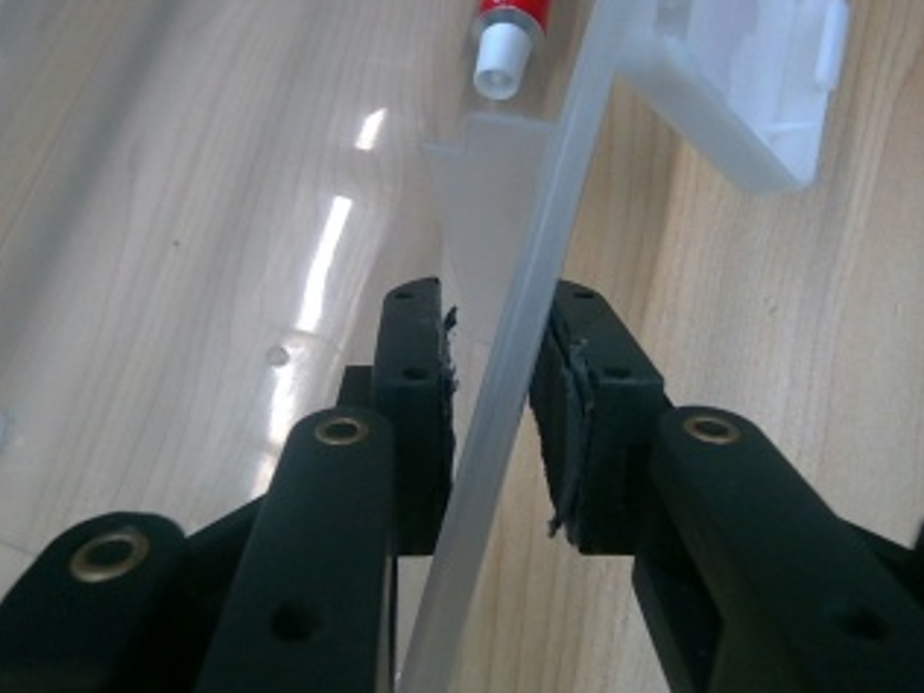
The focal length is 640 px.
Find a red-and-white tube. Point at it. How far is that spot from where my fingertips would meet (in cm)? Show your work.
Where the fingertips would meet: at (498, 354), depth: about 11.2 cm
Red-and-white tube: at (498, 68), depth: about 17.9 cm
Ahead = object depth - fingertip depth = 17.9 - 11.2 = 6.7 cm
Right of the fingertips: about 0.6 cm
Down from the fingertips: about -8.0 cm
Straight-line distance = sqrt(ahead^2 + right^2 + down^2) = sqrt(6.7^2 + 0.6^2 + (-8.0)^2) = 10.5 cm
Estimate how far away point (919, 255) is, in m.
0.167
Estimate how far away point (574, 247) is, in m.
0.180
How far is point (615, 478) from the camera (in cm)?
8.2
